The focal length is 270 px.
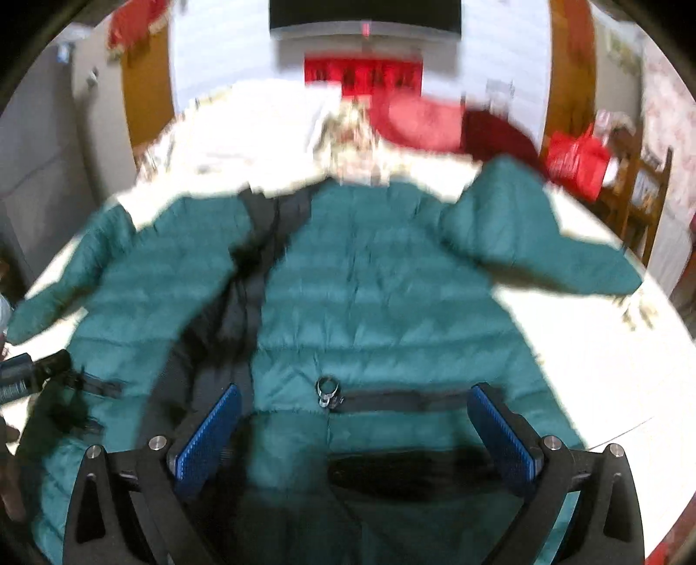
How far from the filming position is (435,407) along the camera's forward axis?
0.440 feet

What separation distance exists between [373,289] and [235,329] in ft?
0.35

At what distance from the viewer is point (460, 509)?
0.09 metres

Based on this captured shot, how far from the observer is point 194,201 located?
33.8cm

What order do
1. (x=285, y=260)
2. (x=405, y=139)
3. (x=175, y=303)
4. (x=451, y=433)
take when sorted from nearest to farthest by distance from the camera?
(x=451, y=433), (x=175, y=303), (x=285, y=260), (x=405, y=139)

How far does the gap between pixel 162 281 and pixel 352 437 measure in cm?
21.5

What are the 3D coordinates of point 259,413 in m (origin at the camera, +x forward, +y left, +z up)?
(0.128, 0.048, -0.055)

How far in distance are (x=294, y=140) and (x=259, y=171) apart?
8.18 inches

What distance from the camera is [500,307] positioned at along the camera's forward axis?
192mm

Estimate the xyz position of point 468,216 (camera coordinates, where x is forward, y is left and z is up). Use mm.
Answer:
(243, -120, 94)

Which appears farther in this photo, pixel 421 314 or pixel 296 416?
pixel 421 314

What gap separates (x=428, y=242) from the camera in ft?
0.87

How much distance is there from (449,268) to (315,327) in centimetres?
13.9

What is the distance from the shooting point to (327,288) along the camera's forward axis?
0.20 metres

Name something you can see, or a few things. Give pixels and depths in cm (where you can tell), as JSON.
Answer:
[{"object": "zippered pocket", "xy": [392, 398], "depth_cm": 13.9}, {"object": "black zipper band", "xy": [252, 278]}]

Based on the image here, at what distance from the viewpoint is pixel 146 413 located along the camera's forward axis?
0.11m

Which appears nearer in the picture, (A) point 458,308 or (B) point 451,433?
(B) point 451,433

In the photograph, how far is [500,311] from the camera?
18.8cm
